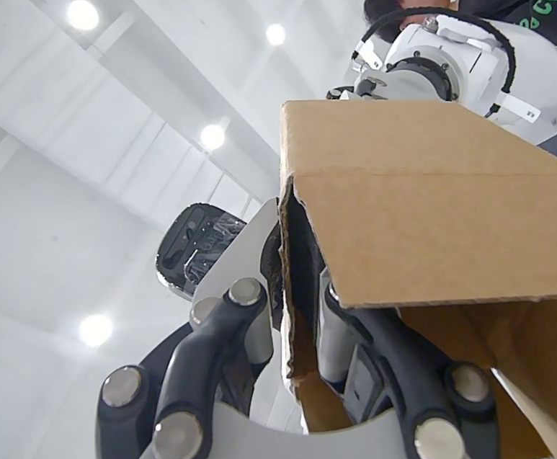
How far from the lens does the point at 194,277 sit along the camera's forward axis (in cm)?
55.6

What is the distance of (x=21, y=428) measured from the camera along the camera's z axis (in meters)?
5.707

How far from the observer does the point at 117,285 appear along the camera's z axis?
6493 mm

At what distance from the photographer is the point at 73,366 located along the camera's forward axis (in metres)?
6.288

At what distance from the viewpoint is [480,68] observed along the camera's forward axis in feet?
0.929

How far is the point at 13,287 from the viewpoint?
18.729 feet

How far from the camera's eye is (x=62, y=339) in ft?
20.388

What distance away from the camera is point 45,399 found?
598.4 cm

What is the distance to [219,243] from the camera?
0.568m
